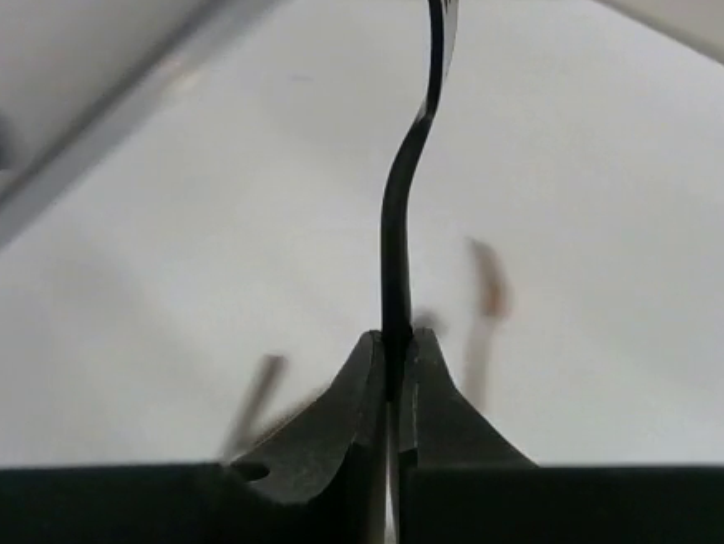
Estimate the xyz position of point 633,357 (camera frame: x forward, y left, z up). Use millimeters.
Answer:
(407, -175, -55)

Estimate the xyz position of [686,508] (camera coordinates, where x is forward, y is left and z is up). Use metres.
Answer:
(0.031, -0.016, -0.012)

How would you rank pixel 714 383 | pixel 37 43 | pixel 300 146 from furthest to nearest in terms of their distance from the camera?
1. pixel 37 43
2. pixel 300 146
3. pixel 714 383

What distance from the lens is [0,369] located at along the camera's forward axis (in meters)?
0.565

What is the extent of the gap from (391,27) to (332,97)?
87 mm

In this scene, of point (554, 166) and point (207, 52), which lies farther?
point (207, 52)

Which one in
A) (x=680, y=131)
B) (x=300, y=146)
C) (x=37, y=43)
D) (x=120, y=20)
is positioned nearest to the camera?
(x=680, y=131)

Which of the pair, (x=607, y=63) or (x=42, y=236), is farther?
(x=42, y=236)

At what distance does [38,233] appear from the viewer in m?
0.616

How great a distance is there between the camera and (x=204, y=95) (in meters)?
0.624

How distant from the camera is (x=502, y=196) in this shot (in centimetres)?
48.3

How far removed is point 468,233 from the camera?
1.578 feet

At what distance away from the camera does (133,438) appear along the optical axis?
1.638 ft

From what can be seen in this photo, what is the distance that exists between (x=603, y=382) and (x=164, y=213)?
38.5 centimetres

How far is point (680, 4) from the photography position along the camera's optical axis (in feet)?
1.499

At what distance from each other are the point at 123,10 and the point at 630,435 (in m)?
0.676

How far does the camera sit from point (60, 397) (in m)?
0.535

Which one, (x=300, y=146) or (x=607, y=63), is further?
(x=300, y=146)

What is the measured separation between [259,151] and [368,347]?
1.542 ft

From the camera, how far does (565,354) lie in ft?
1.385

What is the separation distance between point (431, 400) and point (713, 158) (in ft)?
1.415

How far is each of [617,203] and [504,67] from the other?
0.158 m

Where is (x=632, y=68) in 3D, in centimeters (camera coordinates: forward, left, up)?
(49.2, -21.2, 15.9)
